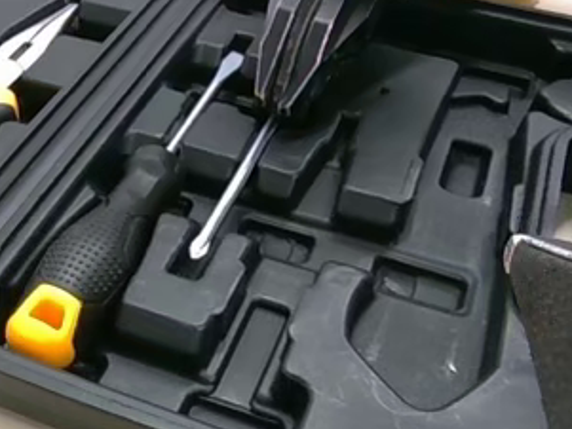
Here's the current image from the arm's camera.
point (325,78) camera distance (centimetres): 27
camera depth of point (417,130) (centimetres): 27
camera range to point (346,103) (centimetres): 28
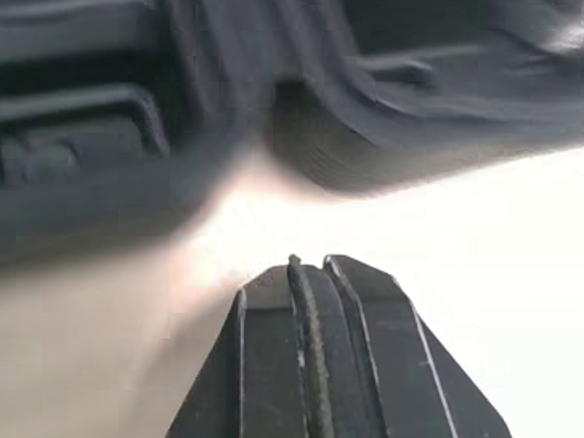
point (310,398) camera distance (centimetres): 6
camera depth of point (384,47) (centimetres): 12
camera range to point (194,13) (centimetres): 10
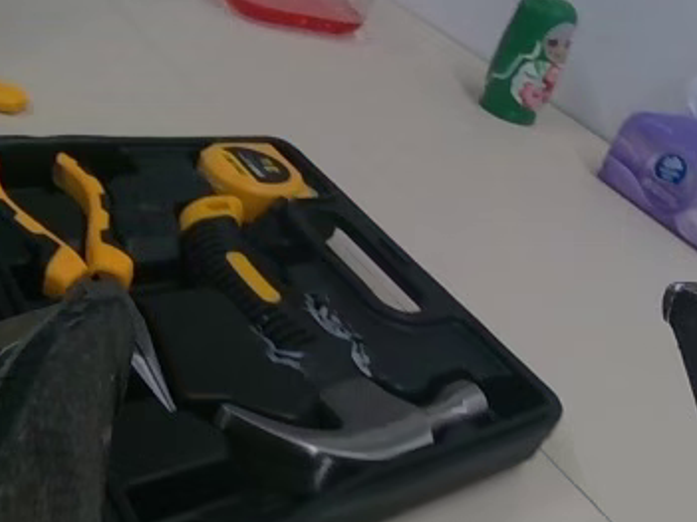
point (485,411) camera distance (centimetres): 31
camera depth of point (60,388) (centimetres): 8
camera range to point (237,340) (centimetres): 30
